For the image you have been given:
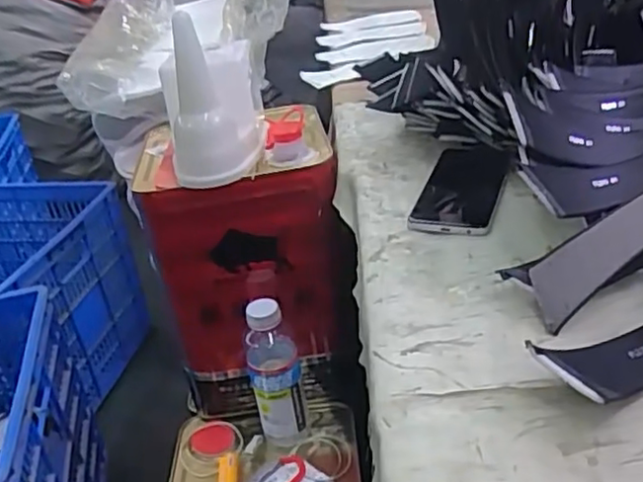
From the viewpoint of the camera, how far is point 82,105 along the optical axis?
3.846 ft

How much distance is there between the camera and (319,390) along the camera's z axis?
894mm

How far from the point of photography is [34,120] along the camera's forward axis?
242.2cm

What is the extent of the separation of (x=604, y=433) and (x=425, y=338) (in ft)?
0.440

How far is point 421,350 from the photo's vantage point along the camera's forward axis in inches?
17.88

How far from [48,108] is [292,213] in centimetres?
188.9

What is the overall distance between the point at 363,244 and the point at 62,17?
7.146 feet

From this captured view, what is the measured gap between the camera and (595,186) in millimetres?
517

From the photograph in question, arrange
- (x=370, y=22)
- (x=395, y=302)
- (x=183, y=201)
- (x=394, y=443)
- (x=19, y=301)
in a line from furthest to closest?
(x=370, y=22)
(x=19, y=301)
(x=183, y=201)
(x=395, y=302)
(x=394, y=443)

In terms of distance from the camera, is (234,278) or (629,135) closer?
(629,135)

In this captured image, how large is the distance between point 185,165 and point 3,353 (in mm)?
709

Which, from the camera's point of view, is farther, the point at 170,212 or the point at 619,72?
the point at 170,212

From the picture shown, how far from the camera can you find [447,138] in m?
0.711

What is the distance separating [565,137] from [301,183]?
0.317 meters

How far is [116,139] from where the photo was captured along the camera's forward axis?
46.73 inches

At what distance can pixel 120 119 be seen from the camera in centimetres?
114.7

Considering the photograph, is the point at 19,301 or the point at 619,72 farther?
the point at 19,301

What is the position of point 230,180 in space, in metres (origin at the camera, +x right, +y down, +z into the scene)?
(-0.103, -0.068, 0.741)

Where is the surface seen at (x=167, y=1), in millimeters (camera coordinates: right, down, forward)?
(-384, -595, 1651)

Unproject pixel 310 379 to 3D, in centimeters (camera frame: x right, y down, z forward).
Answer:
(-1.5, 18.9, 88.4)

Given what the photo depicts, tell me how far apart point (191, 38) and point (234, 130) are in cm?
10.9

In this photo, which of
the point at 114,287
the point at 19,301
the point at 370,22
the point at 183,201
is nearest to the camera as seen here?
the point at 183,201

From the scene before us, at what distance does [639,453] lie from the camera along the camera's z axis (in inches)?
14.11
